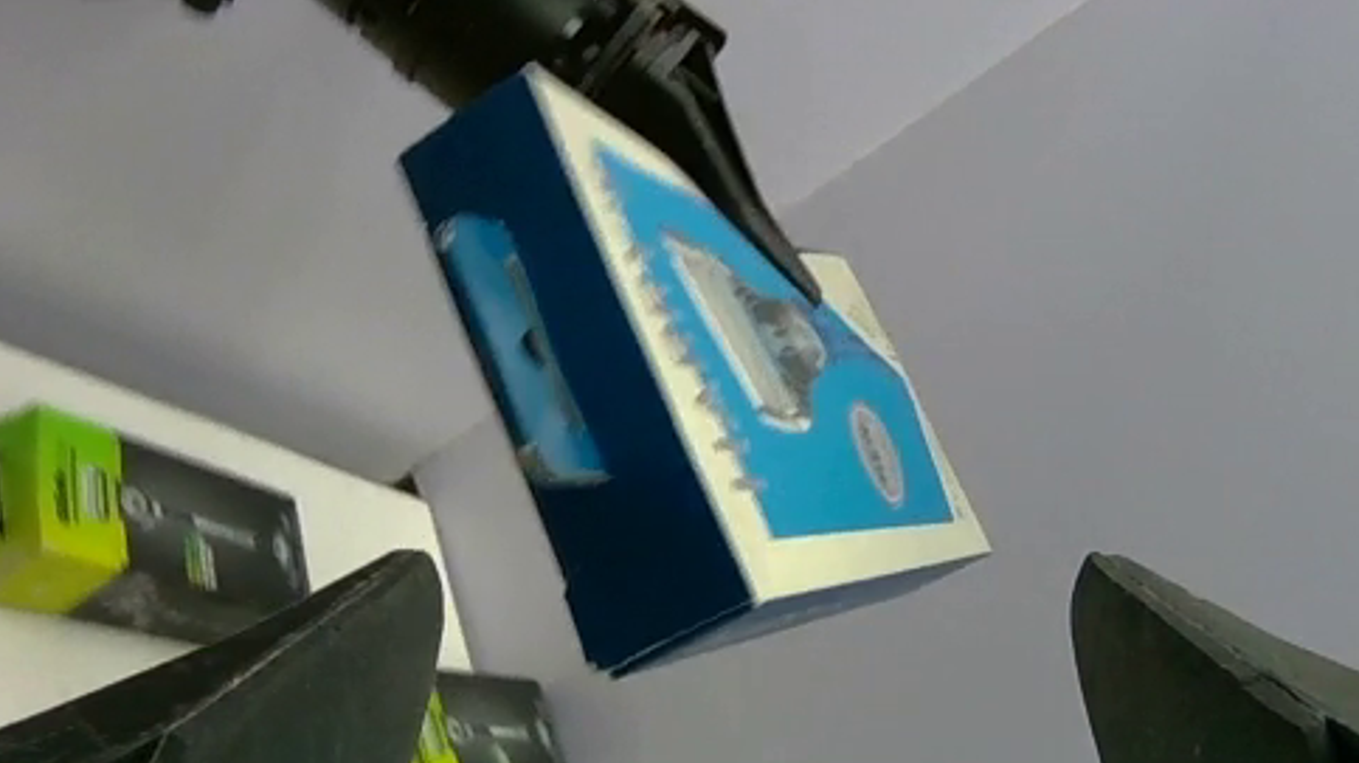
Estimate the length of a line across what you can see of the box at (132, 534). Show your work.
True span ≈ 10.3 cm
Edges: (115, 624), (149, 450)
Apparent span = √((149 - 115)² + (624 - 450)²) = 177 px
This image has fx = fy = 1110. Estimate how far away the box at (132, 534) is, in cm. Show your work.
Distance from the camera = focal length × true span / apparent span = 1110 × 10.3 / 177 = 64.6 cm
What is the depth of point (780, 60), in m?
0.788
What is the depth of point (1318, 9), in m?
0.769
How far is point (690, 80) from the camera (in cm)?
32.4
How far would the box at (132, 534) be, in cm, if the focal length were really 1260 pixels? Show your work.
Distance from the camera = focal length × true span / apparent span = 1260 × 10.3 / 177 = 73.3 cm
